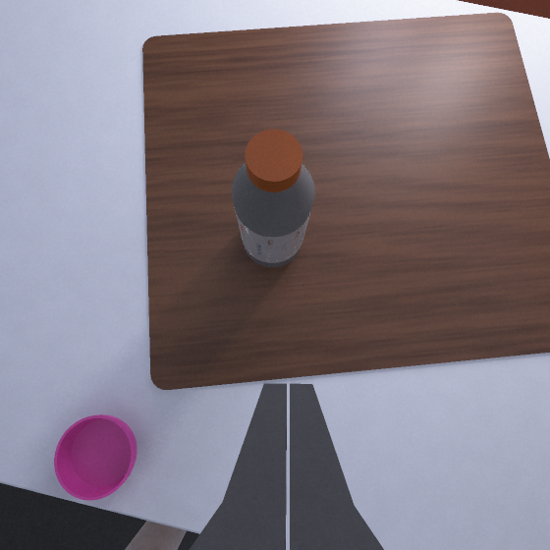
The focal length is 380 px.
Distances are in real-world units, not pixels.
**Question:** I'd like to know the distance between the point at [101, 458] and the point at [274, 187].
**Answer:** Approximately 0.246 meters.

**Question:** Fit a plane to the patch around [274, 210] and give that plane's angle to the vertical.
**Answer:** Approximately 25 degrees.

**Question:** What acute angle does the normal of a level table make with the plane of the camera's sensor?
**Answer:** Approximately 78 degrees.

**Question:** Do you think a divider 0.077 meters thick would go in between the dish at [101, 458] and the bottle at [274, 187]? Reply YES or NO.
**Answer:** YES.

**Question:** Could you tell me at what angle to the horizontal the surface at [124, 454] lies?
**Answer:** Approximately 0 degrees.

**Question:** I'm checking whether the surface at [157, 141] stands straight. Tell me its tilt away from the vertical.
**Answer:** Approximately 90 degrees.

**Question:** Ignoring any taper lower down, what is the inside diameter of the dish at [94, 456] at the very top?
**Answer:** Approximately 0.054 meters.

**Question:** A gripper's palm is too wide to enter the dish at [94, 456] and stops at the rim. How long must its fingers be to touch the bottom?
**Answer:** Approximately 0.015 meters.

